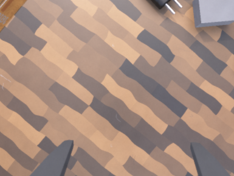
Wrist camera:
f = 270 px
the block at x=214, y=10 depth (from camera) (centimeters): 34
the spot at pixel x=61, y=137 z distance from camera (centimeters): 37
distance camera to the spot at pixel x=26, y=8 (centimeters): 36
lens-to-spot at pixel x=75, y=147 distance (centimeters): 37
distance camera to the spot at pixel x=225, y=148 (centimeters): 37
